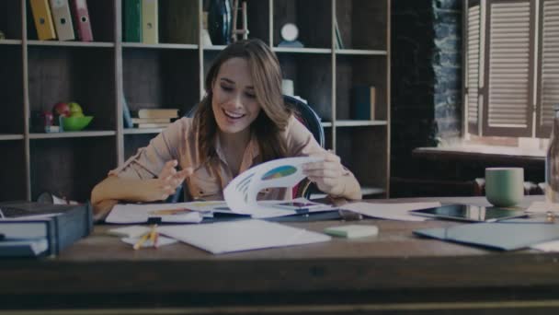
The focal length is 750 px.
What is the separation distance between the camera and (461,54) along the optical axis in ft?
15.1

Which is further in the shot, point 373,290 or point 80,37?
point 80,37

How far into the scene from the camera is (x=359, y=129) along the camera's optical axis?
4.86 m

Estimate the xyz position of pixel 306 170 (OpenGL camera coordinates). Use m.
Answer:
(0.08, -0.04, -2.10)

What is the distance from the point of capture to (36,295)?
1.37 metres

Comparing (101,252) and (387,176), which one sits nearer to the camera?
(101,252)

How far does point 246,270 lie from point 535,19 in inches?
133

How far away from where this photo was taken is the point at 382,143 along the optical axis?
15.3 feet

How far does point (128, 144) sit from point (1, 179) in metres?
0.75

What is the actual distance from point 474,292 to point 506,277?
6cm

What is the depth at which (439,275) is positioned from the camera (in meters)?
1.39

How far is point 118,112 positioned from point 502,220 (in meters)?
2.38

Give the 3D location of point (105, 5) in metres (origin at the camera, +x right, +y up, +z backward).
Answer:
(-0.87, 0.76, -3.78)

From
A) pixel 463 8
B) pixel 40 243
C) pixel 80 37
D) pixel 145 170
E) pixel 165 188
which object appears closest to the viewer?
pixel 40 243

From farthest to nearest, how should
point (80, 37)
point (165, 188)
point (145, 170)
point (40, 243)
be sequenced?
point (80, 37), point (145, 170), point (165, 188), point (40, 243)

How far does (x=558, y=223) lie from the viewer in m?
1.73

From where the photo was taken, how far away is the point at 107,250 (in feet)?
4.74

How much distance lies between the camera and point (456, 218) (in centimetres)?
183

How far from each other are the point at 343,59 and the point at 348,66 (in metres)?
0.07

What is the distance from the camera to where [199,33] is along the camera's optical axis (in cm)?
391

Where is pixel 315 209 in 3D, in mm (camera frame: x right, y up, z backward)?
(94, -135, -1961)

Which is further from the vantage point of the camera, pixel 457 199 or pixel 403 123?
pixel 403 123

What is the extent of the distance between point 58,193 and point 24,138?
0.56 metres
